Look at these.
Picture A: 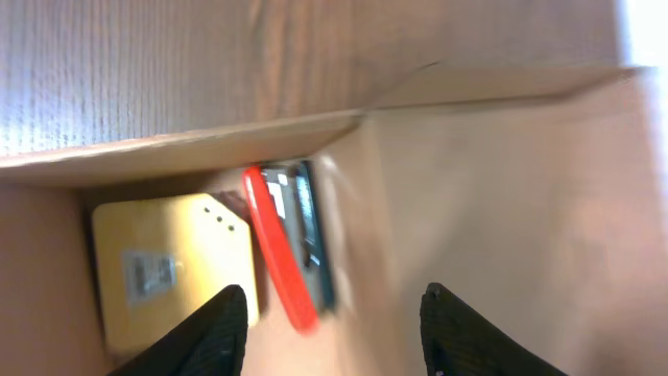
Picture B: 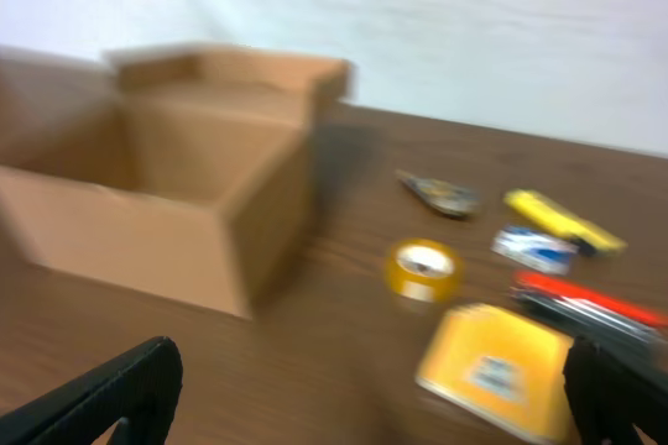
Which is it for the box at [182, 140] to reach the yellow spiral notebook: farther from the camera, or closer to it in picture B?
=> closer
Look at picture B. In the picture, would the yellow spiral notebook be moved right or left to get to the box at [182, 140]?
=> left
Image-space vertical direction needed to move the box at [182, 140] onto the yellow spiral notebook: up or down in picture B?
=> down
